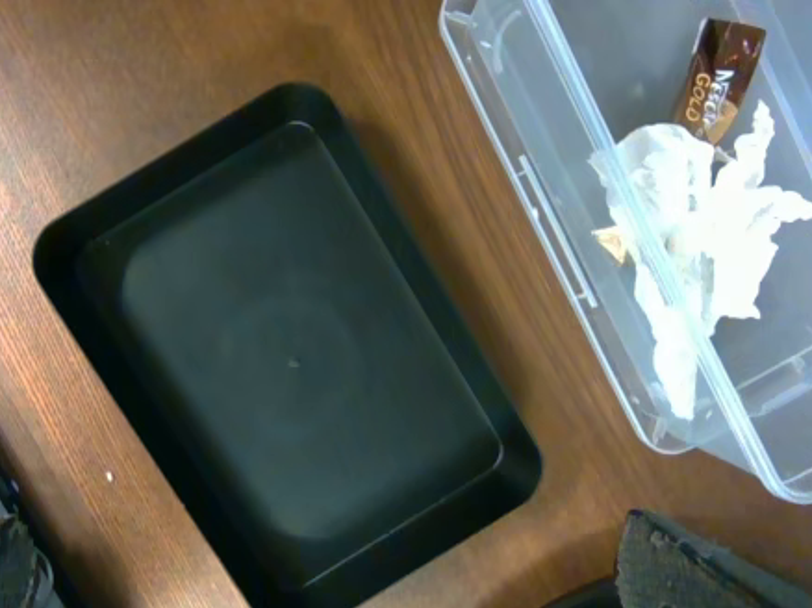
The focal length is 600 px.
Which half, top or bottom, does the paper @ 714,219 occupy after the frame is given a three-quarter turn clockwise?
top
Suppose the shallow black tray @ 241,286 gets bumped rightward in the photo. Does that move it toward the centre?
yes
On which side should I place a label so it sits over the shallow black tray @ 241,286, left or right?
left
